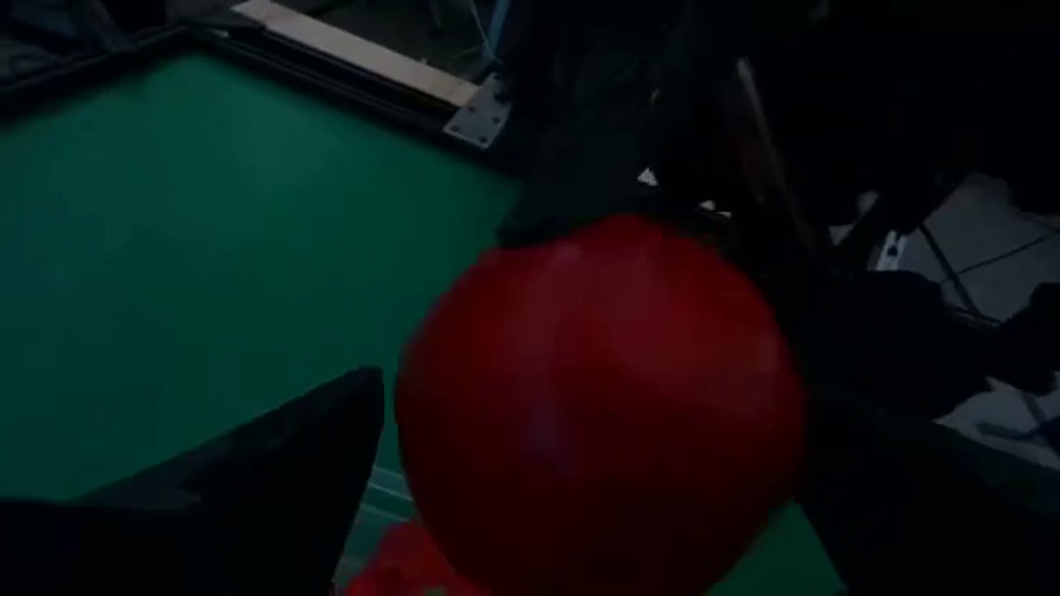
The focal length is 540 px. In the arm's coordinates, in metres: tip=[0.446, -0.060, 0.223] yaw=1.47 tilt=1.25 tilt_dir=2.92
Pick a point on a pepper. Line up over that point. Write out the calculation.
Pepper: pixel (605, 406)
Spot straight below the gripper: (583, 396)
Offset right in the image ≈ -0.008 m, ignoring height (the point only appears right of the landing spot because of the viewpoint)
Offset up in the image ≈ -0.021 m
Image right, in the arm's axes = (cos(yaw), sin(yaw)) = (cos(1.47), sin(1.47)) = (0.101, 0.995)
Image up, in the arm's axes = (-sin(yaw), cos(yaw)) = (-0.995, 0.101)
Move = offset right · image right + offset up · image up = -0.008 · (0.101, 0.995) + (-0.021) · (-0.995, 0.101) = (0.020, -0.010) m
Goal = tip + move = (0.446, -0.060) + (0.020, -0.010) = (0.466, -0.070) m
Length of the move = √(0.020² + (-0.010)²) = 0.022 m
Lined up to begin with (within 0.02 m)? 0.022 ≥ 0.02, so no
